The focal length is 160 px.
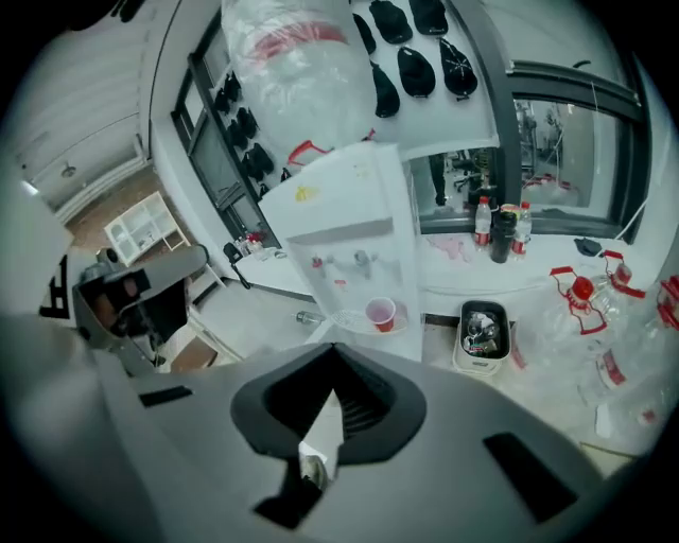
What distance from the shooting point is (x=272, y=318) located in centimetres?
132.4

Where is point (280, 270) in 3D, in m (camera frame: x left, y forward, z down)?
(0.467, 1.246, 0.034)

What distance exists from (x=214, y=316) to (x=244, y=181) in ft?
5.547

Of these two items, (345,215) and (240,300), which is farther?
(240,300)

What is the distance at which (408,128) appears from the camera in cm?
56.8

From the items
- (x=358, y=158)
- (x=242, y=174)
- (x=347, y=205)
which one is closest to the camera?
(x=358, y=158)

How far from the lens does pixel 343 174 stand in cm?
21.5

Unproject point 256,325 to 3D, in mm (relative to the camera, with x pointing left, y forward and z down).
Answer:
(755, 1329, 535)

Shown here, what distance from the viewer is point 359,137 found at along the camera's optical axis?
692mm

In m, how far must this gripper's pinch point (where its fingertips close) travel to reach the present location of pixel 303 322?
1.100

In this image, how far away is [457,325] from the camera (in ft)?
2.245

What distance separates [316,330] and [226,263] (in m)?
2.075

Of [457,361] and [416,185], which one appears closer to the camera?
[457,361]

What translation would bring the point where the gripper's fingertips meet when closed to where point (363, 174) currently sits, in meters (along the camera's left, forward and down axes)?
(-0.041, 0.099, -0.182)

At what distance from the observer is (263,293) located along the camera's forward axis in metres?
1.721

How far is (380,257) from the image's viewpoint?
321 millimetres

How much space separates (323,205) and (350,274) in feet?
0.614

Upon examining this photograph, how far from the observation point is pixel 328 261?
39.3 cm

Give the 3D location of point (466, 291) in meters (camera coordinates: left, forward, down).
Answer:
(-0.538, 0.570, 0.103)

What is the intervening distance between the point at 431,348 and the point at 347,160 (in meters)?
0.847

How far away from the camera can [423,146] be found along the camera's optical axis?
0.594m

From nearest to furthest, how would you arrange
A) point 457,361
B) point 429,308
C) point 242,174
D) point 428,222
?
point 457,361 < point 429,308 < point 428,222 < point 242,174

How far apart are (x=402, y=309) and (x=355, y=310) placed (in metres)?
0.145

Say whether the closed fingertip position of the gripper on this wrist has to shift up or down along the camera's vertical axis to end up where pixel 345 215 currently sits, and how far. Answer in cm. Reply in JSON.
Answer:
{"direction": "up", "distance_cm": 13.7}

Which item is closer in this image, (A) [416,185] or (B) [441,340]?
(B) [441,340]

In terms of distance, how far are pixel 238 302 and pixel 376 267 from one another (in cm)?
199.8

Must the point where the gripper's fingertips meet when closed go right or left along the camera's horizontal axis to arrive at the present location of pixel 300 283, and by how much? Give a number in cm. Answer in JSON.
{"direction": "left", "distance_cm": 28.5}
